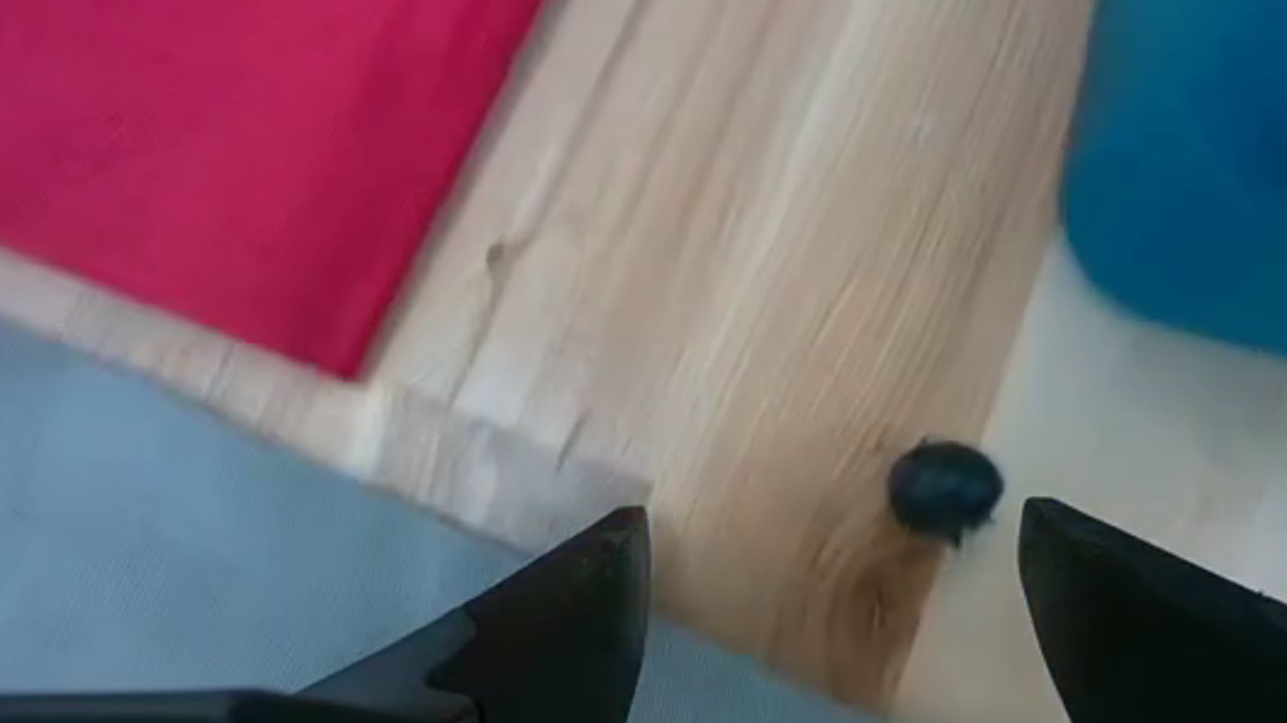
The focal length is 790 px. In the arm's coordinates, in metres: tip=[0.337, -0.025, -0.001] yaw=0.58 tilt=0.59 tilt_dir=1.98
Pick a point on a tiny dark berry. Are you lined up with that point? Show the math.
Tiny dark berry: pixel (947, 488)
Where the gripper would land: (820, 540)
Gap right in the image: about 0.017 m
Gap up in the image: about 0.007 m
Image right, in the arm's axes = (cos(yaw), sin(yaw)) = (cos(0.58), sin(0.58)) = (0.836, 0.548)
Image up, in the arm's axes = (-sin(yaw), cos(yaw)) = (-0.548, 0.836)
Move = gap right * image right + gap up * image up = 0.017 * (0.836, 0.548) + 0.007 * (-0.548, 0.836) = (0.010, 0.015) m
New position = tip + move = (0.337, -0.025) + (0.010, 0.015) = (0.347, -0.010) m
Distance to move = sqrt(0.010^2 + 0.015^2) = 0.018 m
Lined up (within 0.02 m)? 0.018 < 0.02, so yes
